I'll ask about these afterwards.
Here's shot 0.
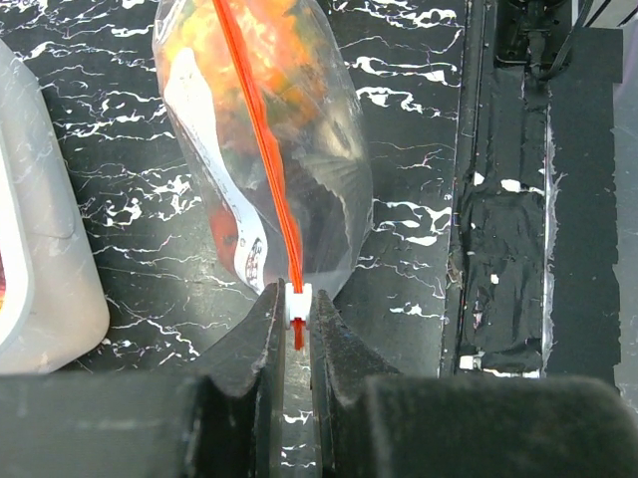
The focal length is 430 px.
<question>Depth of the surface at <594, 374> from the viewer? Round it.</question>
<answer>around 34 cm</answer>
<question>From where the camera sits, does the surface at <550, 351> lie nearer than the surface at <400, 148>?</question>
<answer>yep</answer>
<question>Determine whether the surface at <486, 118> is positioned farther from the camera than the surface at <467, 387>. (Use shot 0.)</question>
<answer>yep</answer>
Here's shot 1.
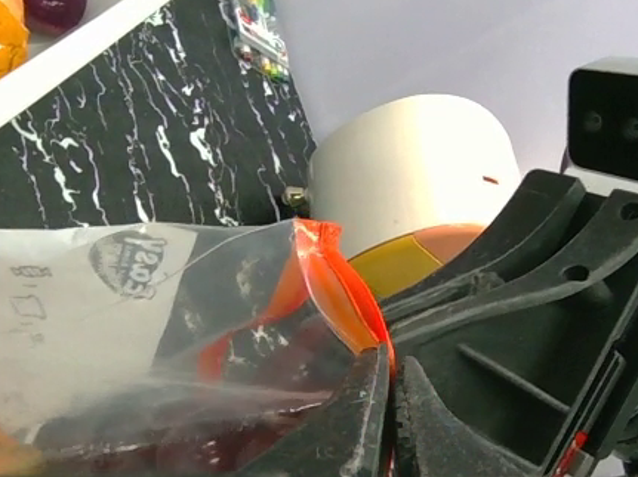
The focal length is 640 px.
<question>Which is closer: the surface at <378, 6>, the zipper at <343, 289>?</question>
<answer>the zipper at <343, 289></answer>
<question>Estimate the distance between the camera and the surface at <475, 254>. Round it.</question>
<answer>around 21 cm</answer>
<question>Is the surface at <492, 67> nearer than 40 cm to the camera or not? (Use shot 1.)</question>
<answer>nope</answer>
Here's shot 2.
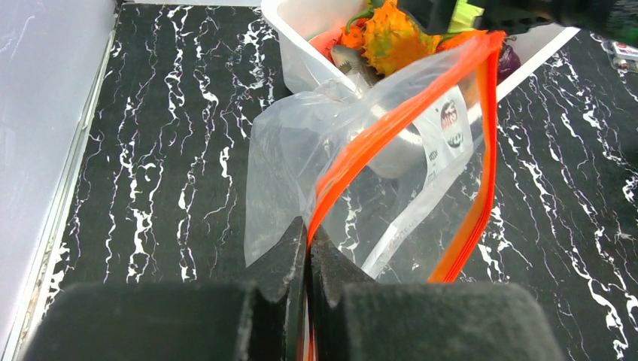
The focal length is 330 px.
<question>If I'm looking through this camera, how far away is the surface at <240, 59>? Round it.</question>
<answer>around 58 cm</answer>
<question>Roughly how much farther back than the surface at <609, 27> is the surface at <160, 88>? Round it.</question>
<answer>around 34 cm</answer>
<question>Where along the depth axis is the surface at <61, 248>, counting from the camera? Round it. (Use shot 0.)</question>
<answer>around 36 cm</answer>
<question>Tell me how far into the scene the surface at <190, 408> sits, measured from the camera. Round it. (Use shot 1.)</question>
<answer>around 15 cm</answer>
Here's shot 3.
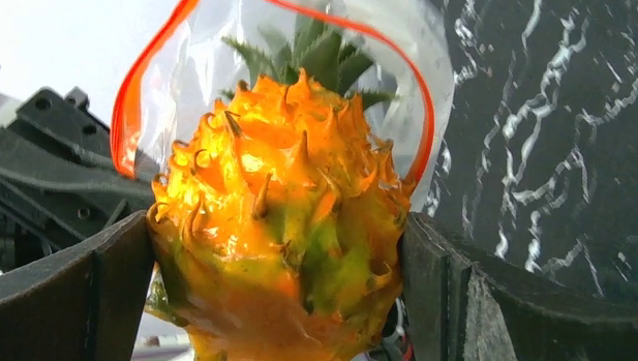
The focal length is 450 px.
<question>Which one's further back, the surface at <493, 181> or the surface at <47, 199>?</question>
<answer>the surface at <493, 181></answer>
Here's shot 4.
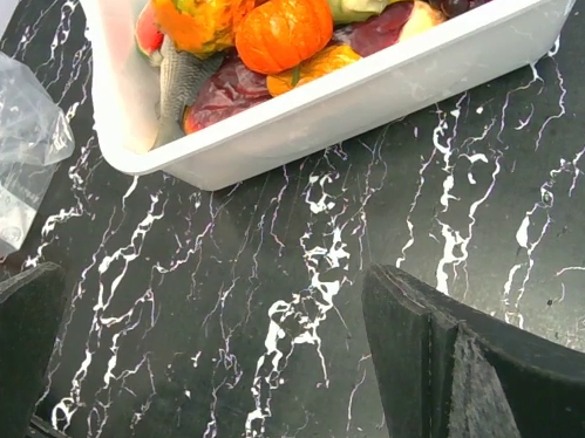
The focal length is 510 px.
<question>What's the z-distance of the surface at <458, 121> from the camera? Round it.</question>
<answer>around 50 cm</answer>
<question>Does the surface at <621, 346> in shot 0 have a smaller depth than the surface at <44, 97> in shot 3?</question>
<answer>nope</answer>
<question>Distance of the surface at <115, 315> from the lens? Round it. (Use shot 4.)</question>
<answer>around 55 cm</answer>
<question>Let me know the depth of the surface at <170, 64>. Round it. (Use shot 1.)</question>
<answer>around 68 cm</answer>
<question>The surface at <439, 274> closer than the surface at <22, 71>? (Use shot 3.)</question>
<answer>yep</answer>
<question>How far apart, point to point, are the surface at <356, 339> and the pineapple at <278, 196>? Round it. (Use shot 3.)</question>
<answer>around 5 cm</answer>
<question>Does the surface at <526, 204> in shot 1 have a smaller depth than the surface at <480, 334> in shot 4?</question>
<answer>nope</answer>
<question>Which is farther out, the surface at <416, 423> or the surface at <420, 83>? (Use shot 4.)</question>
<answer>the surface at <420, 83></answer>
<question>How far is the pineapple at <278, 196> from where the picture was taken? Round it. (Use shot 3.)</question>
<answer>around 12 cm</answer>
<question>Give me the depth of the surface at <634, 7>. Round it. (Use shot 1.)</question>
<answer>around 72 cm</answer>
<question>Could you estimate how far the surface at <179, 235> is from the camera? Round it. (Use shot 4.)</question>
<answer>around 55 cm</answer>
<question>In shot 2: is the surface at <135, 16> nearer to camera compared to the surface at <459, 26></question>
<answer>nope</answer>
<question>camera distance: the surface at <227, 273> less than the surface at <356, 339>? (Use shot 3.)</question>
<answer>yep</answer>
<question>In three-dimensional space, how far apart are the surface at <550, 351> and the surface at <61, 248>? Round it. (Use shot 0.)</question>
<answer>around 41 cm</answer>
